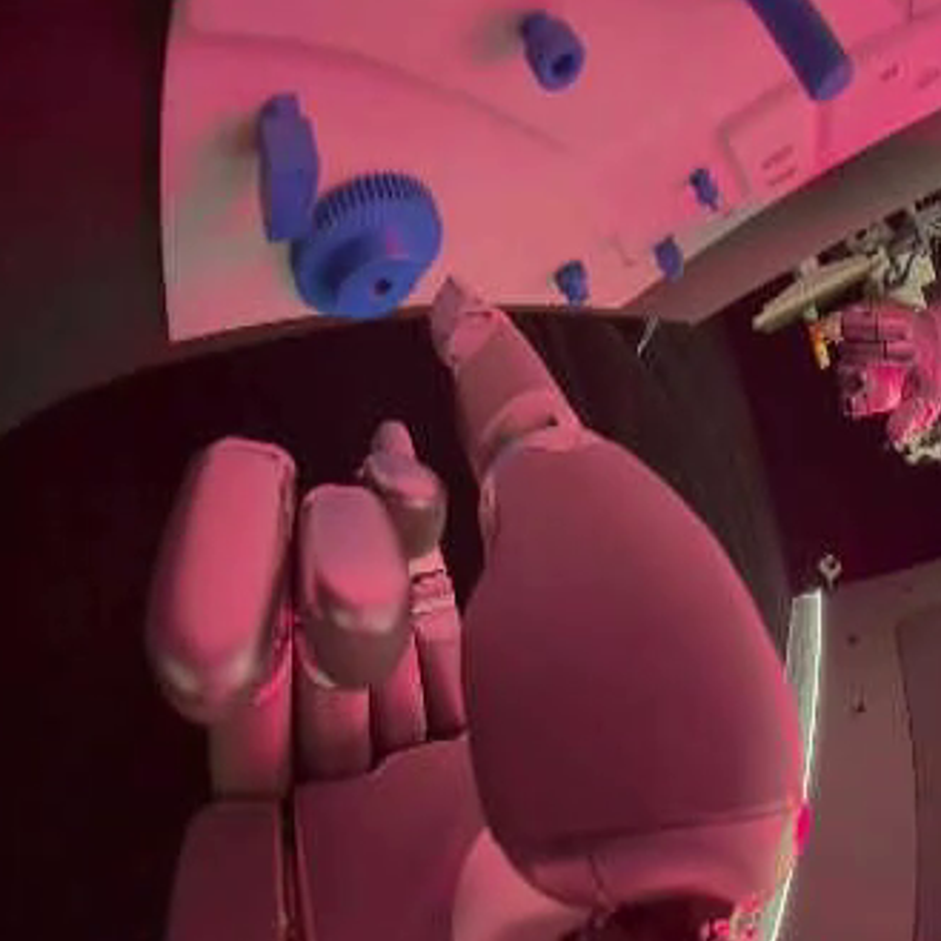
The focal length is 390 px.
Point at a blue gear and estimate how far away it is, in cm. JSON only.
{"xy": [373, 238], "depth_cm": 11.6}
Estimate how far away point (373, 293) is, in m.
0.134
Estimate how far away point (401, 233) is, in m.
0.121
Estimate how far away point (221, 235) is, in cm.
9.4
